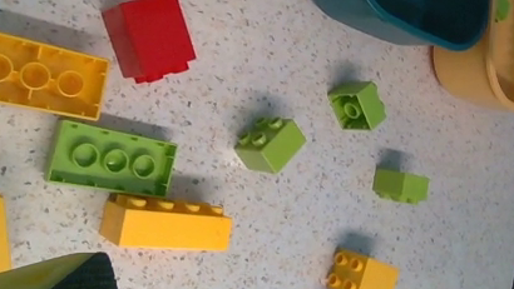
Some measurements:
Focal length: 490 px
In the picture, is the yellow-orange lego at (364, 278) further left or further right than the green lego at (90, 155)? -> right
Would you say the yellow lego at (1, 68) is closer to the viewer than the yellow-orange lego at (364, 278), or farther from the viewer? -> closer
If the robot picked up the green lego at (90, 155), which horizontal direction would it need to carry it to reach the yellow lego at (1, 68)? -> left
